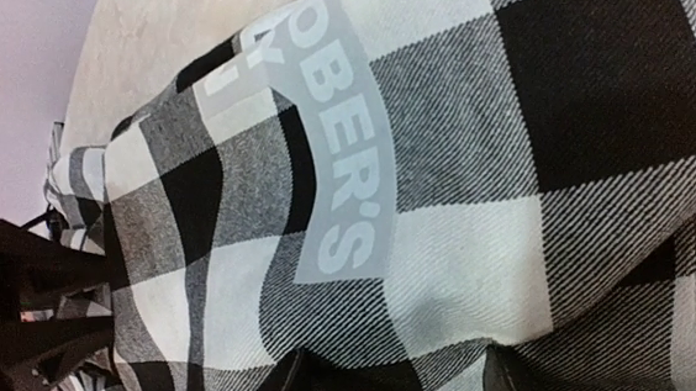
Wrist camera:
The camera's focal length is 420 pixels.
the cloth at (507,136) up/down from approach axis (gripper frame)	0.06 m up
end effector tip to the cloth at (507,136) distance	0.06 m
